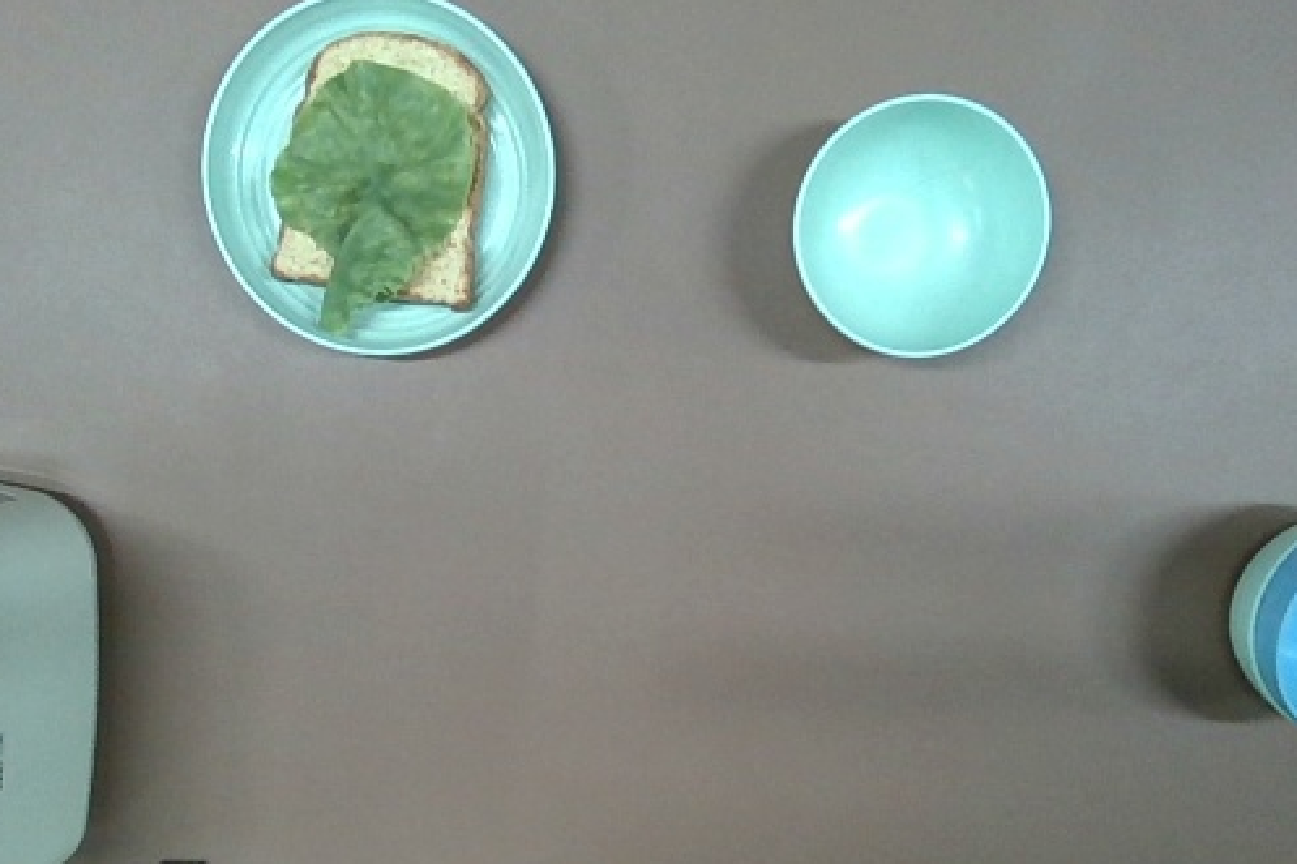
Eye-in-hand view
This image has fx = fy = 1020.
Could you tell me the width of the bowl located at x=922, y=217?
134 millimeters.
